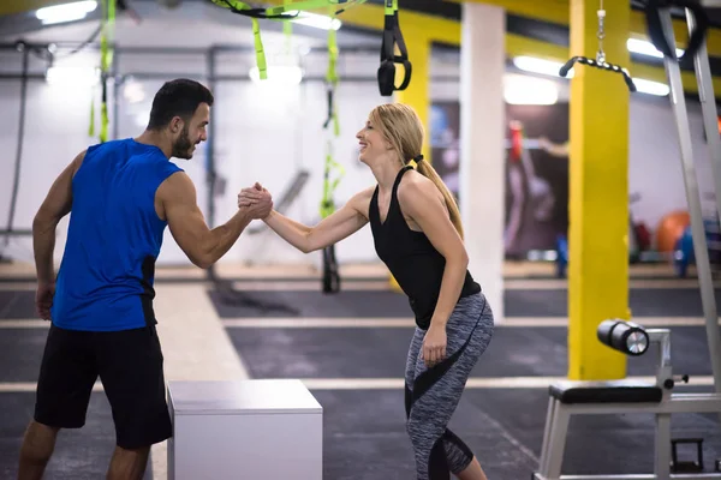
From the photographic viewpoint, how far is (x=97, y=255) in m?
2.90

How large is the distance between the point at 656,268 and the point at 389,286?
189 inches

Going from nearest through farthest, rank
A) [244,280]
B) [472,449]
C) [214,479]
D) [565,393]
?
1. [214,479]
2. [565,393]
3. [472,449]
4. [244,280]

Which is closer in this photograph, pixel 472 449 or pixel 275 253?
pixel 472 449

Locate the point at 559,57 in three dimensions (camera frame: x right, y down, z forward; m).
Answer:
(2.44, -2.25, 12.16)

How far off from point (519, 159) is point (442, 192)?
11.8 metres

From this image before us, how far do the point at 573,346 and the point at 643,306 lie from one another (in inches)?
171

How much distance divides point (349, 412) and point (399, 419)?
31 centimetres

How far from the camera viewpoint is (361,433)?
4875mm

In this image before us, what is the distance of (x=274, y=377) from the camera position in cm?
631

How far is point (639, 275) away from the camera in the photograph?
44.7 ft

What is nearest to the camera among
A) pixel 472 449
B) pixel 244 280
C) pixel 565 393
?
pixel 565 393

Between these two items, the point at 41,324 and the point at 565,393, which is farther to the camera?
the point at 41,324

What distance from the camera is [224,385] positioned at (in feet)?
10.6

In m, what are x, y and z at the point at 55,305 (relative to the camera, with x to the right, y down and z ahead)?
(-0.92, 0.20, 2.99)

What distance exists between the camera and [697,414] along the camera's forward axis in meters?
5.43

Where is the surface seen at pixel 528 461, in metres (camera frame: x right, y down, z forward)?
(0.74, 0.98, 4.40)

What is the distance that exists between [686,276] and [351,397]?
28.9 feet

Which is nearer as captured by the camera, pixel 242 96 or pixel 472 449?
pixel 472 449

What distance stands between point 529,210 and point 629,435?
10.00 metres

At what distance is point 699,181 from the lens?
576 inches

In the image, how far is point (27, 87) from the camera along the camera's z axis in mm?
13562

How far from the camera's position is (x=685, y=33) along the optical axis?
8.86m
